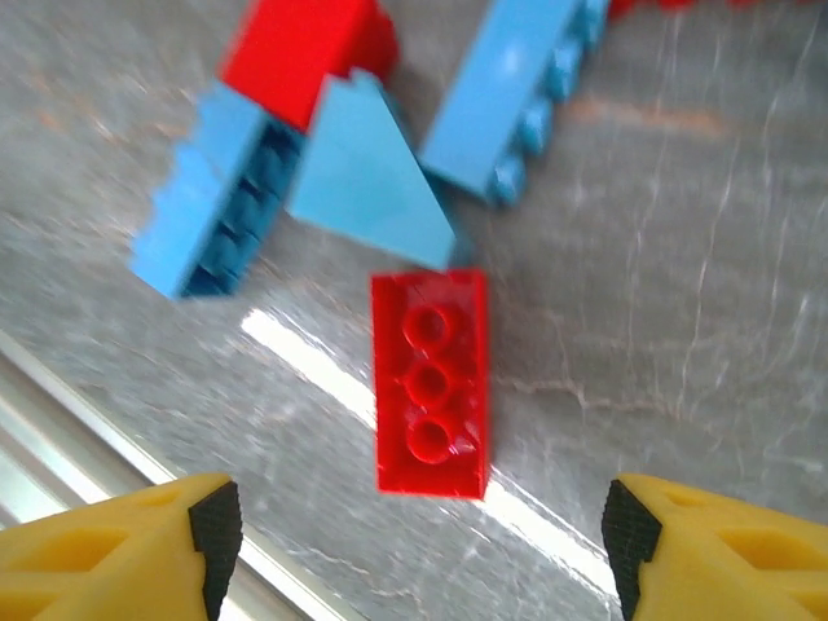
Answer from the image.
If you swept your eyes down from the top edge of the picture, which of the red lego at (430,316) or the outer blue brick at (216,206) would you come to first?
the outer blue brick
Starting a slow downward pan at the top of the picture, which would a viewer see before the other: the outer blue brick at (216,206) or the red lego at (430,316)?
the outer blue brick
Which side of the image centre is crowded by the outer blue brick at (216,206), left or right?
left
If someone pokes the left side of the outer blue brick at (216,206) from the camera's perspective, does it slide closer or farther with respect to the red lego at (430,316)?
closer
